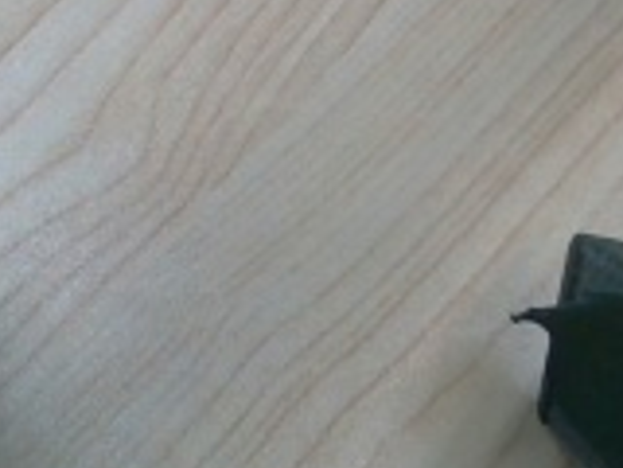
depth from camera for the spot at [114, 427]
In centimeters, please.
Estimated at 9.7 centimetres.
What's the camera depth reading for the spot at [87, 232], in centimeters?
The spot at [87, 232] sits about 10.9 centimetres away.
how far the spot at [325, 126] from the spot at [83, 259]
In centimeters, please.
About 3.9 centimetres apart.
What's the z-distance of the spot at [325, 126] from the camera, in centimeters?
Around 12.3 centimetres.
